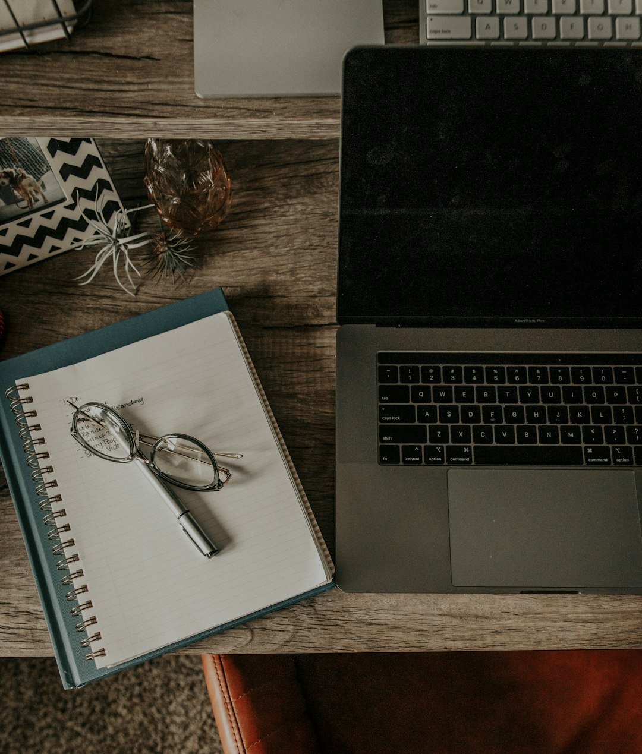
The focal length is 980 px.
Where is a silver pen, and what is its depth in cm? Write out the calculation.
Location: (179, 510)
Edges: (137, 454), (213, 555)
Size in pixels = √((213 - 137)² + (555 - 454)²) = 126 px
True size ≈ 10.2 cm
Depth = focal length × true size / size in pixels = 980 × 10.2 / 126 = 79.3 cm
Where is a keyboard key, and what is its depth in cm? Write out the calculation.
Location: (528, 456)
Edges: (473, 454), (582, 456)
Size in pixels = √((582 - 473)² + (456 - 454)²) = 109 px
True size ≈ 9.3 cm
Depth = focal length × true size / size in pixels = 980 × 9.3 / 109 = 83.6 cm
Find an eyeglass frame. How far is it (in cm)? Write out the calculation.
Location: (154, 447)
Edges: (72, 418), (229, 480)
Size in pixels = √((229 - 72)² + (480 - 418)²) = 169 px
True size ≈ 13.9 cm
Depth = focal length × true size / size in pixels = 980 × 13.9 / 169 = 80.6 cm
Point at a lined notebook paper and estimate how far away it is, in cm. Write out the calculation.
Location: (143, 526)
Edges: (146, 339), (207, 628)
Size in pixels = √((207 - 146)² + (628 - 339)²) = 295 px
True size ≈ 24.4 cm
Depth = focal length × true size / size in pixels = 980 × 24.4 / 295 = 81.1 cm
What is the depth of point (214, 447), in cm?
81.7
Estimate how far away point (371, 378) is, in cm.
84.3
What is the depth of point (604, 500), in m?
0.819
